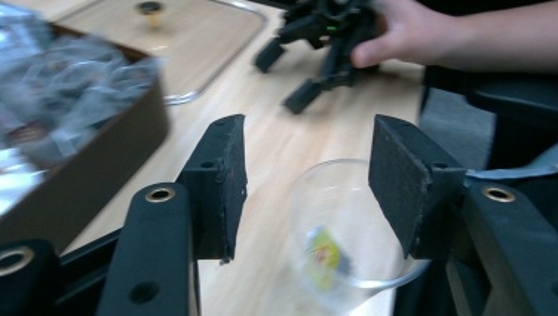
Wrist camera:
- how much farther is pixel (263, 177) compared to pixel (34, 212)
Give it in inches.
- 3.6 in.
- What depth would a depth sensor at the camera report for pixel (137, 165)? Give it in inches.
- Depth: 10.7 in.
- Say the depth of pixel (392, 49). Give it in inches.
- About 12.0 in.
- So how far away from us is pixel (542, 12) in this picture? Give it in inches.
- About 12.9 in.
